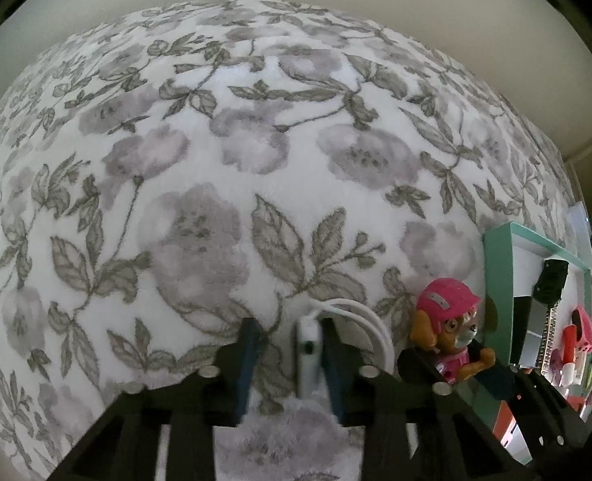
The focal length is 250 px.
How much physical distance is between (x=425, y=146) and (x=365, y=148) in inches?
2.35

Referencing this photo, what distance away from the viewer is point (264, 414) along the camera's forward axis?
10.8 cm

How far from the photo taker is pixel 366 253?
0.462 feet

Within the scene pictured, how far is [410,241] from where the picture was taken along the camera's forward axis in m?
0.147

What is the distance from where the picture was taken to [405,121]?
0.584 ft

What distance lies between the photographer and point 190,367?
11.0 cm

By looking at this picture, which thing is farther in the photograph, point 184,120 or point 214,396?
point 184,120

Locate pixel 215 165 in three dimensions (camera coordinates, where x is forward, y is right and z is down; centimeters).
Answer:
(14.4, -4.9, -4.7)

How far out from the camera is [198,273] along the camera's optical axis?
0.411ft

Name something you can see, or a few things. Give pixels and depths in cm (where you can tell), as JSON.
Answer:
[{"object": "small white charger", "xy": [308, 360], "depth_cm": 10.4}, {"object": "coiled white cable", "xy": [361, 320]}]

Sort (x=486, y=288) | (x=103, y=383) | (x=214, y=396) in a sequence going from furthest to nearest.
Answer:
1. (x=486, y=288)
2. (x=103, y=383)
3. (x=214, y=396)

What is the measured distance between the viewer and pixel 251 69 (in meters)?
0.167

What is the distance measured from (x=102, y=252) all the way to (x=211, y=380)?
113 millimetres

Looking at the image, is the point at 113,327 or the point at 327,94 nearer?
the point at 113,327

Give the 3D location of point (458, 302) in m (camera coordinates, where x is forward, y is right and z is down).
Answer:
(0.106, 0.085, 0.030)

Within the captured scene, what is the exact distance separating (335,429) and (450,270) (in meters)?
0.126

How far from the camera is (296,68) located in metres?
0.173

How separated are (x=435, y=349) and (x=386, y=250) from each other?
0.065 m
